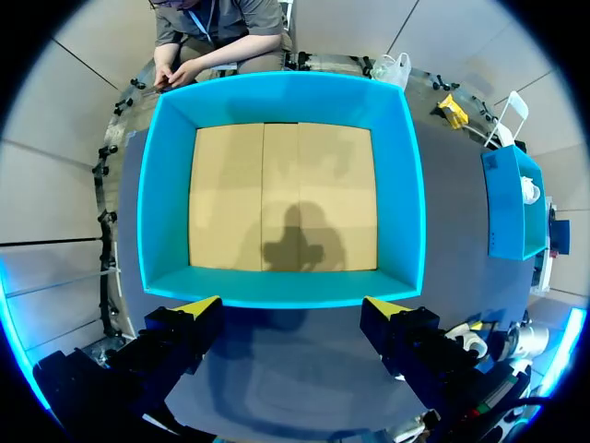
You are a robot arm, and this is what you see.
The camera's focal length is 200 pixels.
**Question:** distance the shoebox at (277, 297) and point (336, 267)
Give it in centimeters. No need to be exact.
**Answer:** 15

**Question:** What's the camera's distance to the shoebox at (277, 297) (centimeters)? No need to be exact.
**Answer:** 22

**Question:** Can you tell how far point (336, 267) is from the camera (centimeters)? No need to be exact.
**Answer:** 34

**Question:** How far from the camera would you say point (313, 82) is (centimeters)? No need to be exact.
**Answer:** 22

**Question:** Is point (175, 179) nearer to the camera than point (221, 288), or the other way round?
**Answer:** point (221, 288)

